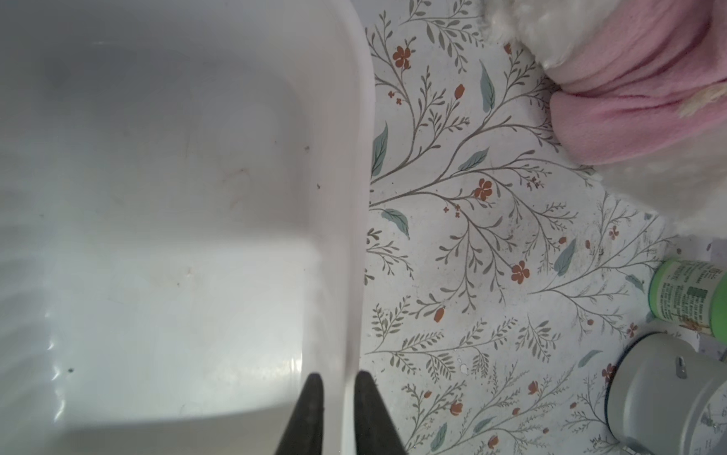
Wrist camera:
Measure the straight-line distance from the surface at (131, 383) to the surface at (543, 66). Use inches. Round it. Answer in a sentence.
The distance from the surface at (131, 383) to the surface at (543, 66) is 11 inches.
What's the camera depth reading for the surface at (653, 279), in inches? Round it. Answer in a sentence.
The range from the camera to the surface at (653, 279) is 11 inches.
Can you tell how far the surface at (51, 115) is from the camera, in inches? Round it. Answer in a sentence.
The z-distance from the camera to the surface at (51, 115) is 5 inches.
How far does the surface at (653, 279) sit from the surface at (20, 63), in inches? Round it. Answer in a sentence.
The distance of the surface at (20, 63) from the surface at (653, 279) is about 19 inches.
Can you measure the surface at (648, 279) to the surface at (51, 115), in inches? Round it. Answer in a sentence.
The distance of the surface at (648, 279) from the surface at (51, 115) is about 18 inches.
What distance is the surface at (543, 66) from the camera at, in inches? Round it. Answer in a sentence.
The surface at (543, 66) sits 7 inches from the camera.
